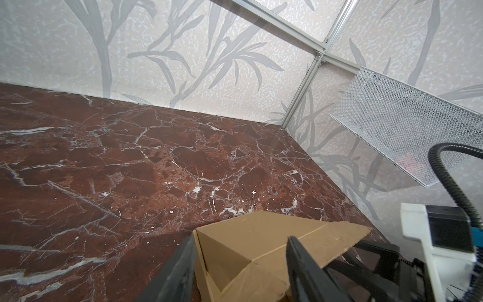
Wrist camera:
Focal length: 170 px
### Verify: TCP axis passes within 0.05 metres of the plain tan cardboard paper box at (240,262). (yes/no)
no

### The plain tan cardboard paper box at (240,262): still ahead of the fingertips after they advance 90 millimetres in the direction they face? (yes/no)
no

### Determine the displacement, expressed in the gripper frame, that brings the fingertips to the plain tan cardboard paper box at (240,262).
right 0.001 metres / down 0.077 metres / forward 0.040 metres

